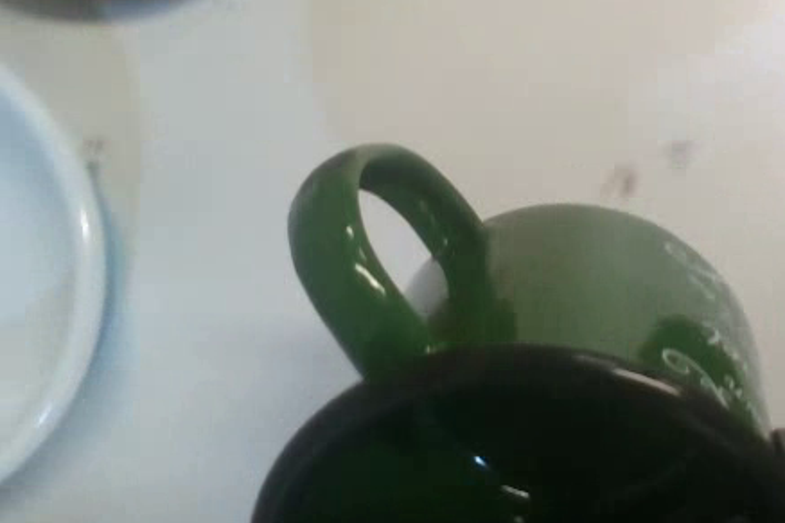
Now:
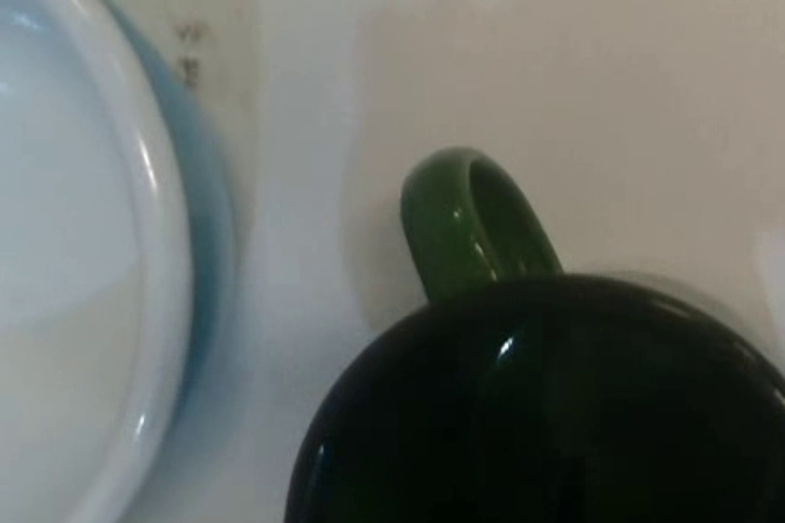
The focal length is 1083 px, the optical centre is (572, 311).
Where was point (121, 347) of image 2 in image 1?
[30, 358]
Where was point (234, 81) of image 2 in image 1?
[125, 176]
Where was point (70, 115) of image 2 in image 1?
[4, 196]
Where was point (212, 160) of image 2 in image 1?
[106, 229]
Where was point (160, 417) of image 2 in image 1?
[82, 374]
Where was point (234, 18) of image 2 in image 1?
[127, 135]
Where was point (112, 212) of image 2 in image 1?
[29, 263]
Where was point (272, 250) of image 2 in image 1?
[145, 291]
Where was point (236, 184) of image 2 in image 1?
[122, 245]
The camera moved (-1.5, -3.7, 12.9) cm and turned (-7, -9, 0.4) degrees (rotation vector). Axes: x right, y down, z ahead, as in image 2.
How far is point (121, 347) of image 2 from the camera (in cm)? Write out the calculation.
In image 1: (30, 358)
Lens distortion: small
With the camera's turn undone = (30, 358) rotated by (7, 9, -0.4) degrees = (228, 229)
Parallax in y = 229 - 347 = -118 px
Pixels from centre = 229 - 311 = -82 px
Depth = (focal length * move down - pixels from centre * move ahead) / parallax = (1083 * (-3.7) - (-82) * 12.9) / (-118) = (-4007.1 - (-1057.8)) / (-118) = -2949.3 / (-118) = 25.0 cm
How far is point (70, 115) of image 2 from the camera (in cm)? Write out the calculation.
In image 1: (4, 196)
Lens distortion: small
With the camera's turn undone = (4, 196) rotated by (7, 9, -0.4) degrees = (196, 75)
Parallax in x = 196 - 70 = 126 px
Pixels from centre = 196 - 572 = -376 px
Depth = (focal length * move right - pixels from centre * move ahead) / parallax = (1083 * (-1.5) - (-376) * 12.9) / 126 = (-1624.5 - (-4850.4)) / 126 = 3225.9 / 126 = 25.6 cm
